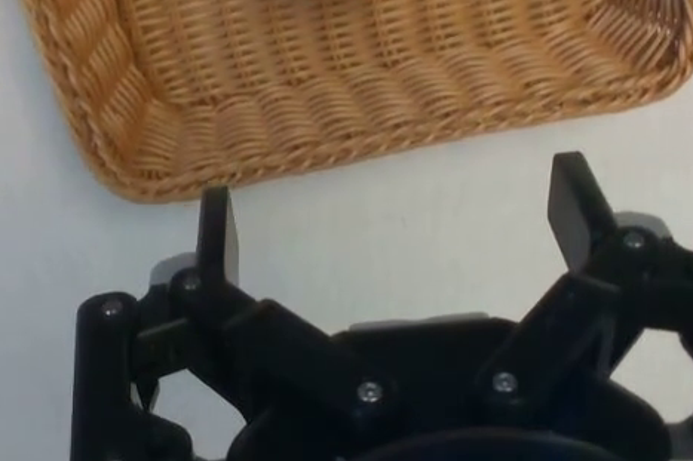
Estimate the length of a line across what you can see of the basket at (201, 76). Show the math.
Real size ≈ 29.3 cm
Edge pixels: (49, 72), (690, 72)
Apparent size = 690 - 49 = 641 px
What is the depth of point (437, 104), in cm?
43.7
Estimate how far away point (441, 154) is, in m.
0.505
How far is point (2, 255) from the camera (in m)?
0.536
